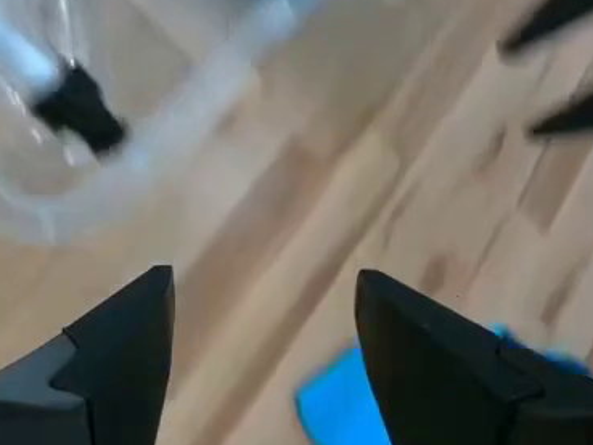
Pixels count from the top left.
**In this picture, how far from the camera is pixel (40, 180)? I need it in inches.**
It's about 11.5 in away.

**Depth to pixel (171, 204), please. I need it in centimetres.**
Depth: 32.6 cm.

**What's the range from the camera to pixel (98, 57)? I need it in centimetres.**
Roughly 31.3 cm.

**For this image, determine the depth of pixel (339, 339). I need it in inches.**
Maybe 14.5 in.

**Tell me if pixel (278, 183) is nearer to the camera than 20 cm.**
no

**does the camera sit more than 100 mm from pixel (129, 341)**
no

